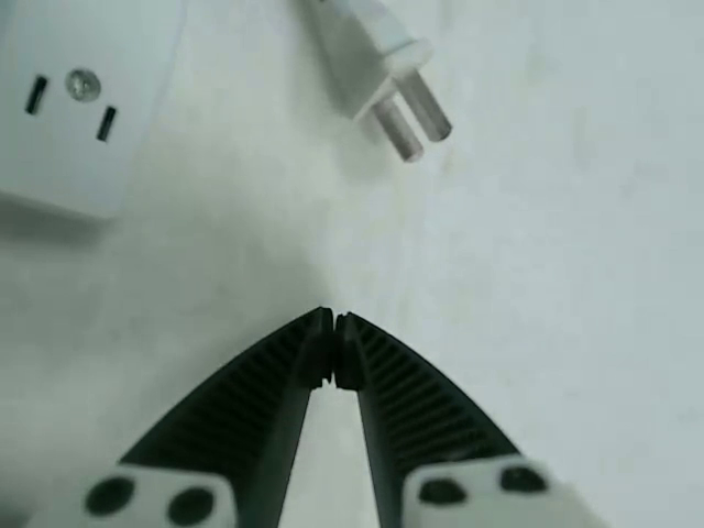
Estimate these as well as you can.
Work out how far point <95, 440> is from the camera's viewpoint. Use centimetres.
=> 13.1 cm.
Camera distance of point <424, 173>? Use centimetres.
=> 13.2 cm.
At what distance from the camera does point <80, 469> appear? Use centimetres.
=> 13.2 cm.
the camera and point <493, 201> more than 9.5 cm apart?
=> Yes.
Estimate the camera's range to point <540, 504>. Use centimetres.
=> 7.2 cm.
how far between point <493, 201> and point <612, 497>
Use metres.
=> 0.109 m.
